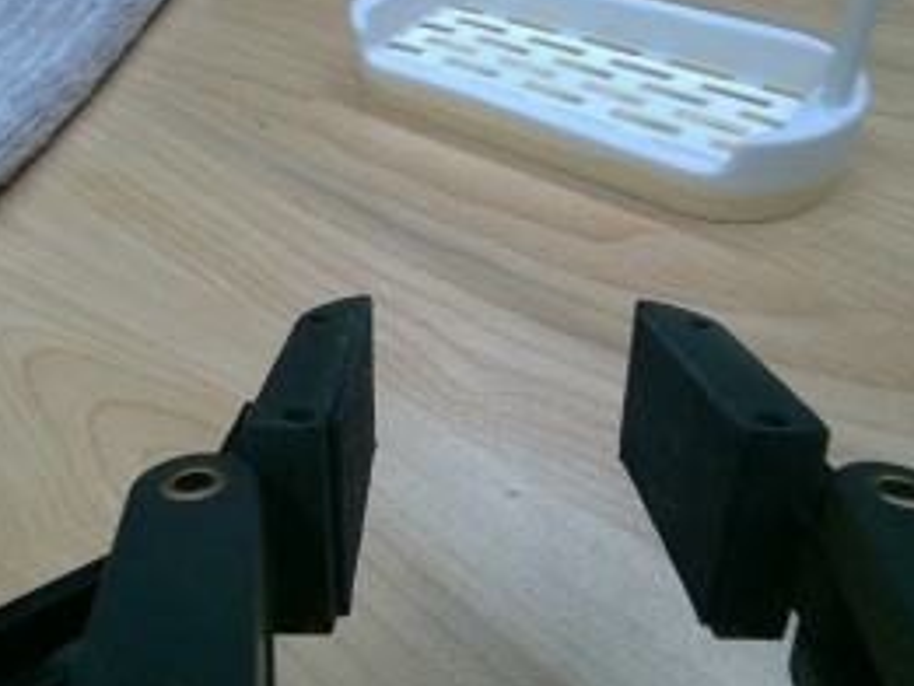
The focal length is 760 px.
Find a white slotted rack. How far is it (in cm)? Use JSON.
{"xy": [611, 82], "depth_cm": 23.9}
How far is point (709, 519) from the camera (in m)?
0.08
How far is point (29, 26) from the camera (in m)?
0.31
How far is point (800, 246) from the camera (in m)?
0.20
